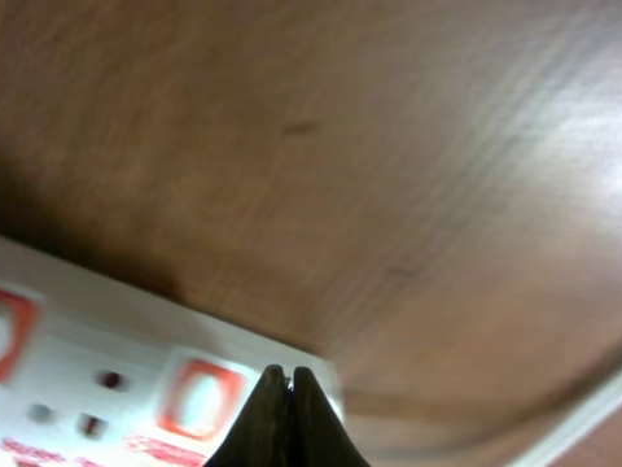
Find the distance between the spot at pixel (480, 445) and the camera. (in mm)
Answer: 176 mm
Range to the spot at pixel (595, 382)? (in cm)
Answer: 16.8 cm
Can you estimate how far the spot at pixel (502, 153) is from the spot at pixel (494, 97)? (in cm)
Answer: 1.7 cm
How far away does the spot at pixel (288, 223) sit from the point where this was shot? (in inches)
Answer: 4.9 in
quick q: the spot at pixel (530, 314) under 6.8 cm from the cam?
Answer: no
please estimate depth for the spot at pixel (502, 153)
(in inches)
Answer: 4.9 in
